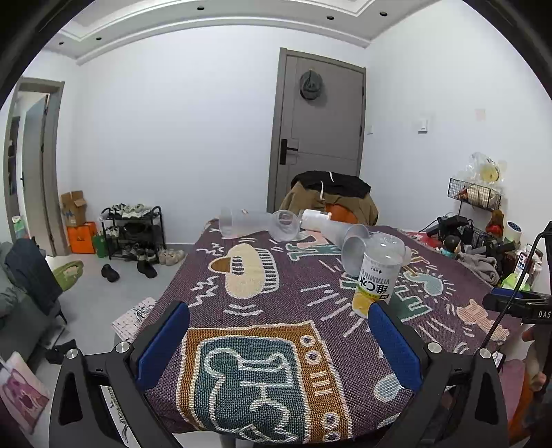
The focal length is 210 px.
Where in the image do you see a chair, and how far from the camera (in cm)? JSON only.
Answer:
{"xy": [340, 214], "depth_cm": 126.5}

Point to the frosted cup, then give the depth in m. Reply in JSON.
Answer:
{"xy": [353, 248], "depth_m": 0.432}

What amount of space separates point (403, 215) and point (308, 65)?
1545 mm

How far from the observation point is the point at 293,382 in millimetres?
198

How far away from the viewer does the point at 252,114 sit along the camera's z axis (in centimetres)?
159.5

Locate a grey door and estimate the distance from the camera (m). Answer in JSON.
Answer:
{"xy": [320, 131], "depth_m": 1.712}

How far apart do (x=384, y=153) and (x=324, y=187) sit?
2.432 ft

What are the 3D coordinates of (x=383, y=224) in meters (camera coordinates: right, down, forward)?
(0.846, -0.120, 1.560)

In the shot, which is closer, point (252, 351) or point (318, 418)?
point (318, 418)

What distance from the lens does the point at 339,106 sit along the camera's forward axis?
5.358 feet

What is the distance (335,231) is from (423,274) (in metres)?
0.267

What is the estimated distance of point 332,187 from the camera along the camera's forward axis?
1.255 meters

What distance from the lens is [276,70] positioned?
56.99 inches

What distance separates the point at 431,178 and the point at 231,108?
1628 mm

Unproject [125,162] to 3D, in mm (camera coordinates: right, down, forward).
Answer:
(-1466, -740, 1552)

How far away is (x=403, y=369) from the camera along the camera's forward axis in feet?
0.211

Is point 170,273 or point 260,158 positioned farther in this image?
point 260,158

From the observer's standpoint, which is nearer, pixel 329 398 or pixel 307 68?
pixel 329 398

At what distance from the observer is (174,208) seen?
181.0cm

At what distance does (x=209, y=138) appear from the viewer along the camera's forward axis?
1.628 m

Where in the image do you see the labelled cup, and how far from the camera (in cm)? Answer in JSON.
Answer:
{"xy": [377, 275], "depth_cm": 27.3}
